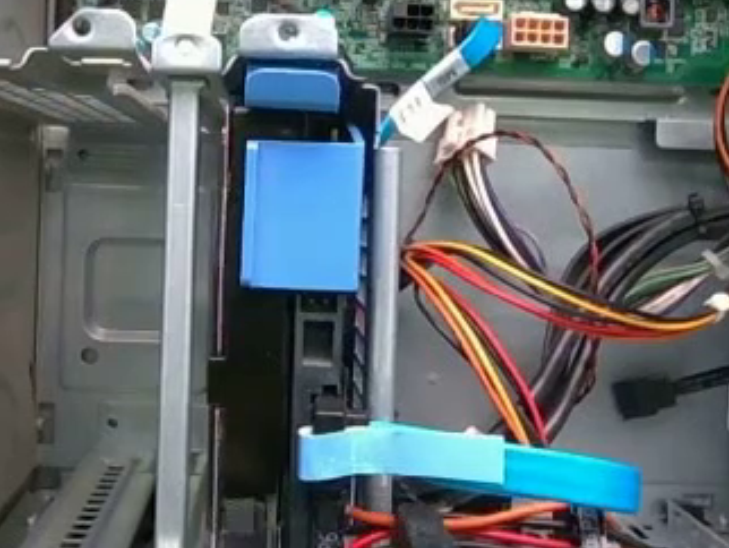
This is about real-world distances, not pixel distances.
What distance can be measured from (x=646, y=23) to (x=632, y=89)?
25 millimetres

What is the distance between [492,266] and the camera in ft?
0.874

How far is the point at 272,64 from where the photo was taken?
0.153 meters

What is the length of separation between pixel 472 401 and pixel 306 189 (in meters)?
0.181

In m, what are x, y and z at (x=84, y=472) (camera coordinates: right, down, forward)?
(-0.089, 0.063, 0.284)

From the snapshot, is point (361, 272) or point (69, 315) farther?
point (69, 315)

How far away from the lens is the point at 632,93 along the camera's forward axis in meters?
0.312

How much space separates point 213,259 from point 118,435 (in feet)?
0.551

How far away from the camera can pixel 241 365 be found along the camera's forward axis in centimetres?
16.2

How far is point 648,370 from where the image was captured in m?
0.328

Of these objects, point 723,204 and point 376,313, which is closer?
point 376,313

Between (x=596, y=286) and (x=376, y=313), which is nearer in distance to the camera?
(x=376, y=313)

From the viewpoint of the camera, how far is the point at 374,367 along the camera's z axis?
0.557 feet

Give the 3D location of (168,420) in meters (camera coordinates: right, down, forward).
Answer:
(-0.036, 0.026, 0.162)

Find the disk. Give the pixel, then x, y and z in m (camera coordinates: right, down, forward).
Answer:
(302, 324), at (-0.011, 0.009, 0.163)

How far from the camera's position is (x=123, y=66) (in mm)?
163

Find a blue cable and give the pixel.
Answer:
(465,465)

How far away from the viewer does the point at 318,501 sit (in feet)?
0.544

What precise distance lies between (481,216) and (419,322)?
5.0 centimetres
